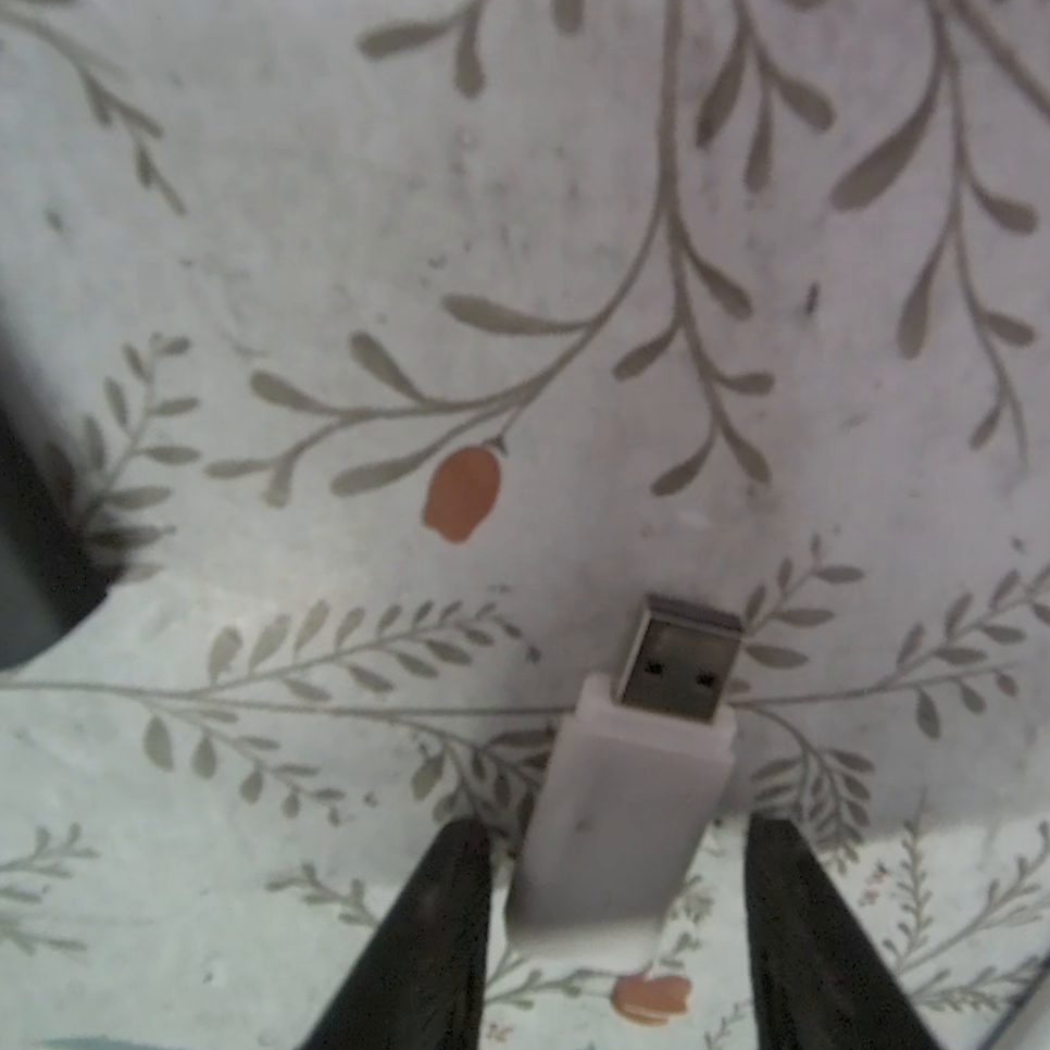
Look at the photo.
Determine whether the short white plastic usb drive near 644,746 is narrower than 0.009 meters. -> No
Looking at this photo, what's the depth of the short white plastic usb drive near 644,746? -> 0.085 meters
